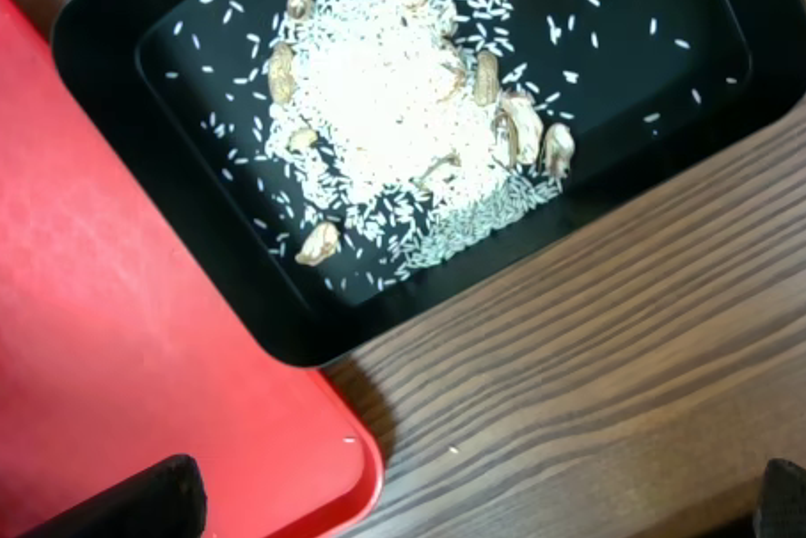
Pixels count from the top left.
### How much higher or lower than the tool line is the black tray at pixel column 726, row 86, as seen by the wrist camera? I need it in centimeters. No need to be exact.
Jog 4 cm up.

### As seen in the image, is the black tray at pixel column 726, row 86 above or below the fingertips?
In the image, the black tray at pixel column 726, row 86 is above the fingertips.

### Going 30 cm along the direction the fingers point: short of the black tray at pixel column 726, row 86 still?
No

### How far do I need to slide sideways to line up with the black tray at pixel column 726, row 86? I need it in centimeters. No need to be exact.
My estimate is 11 cm right.

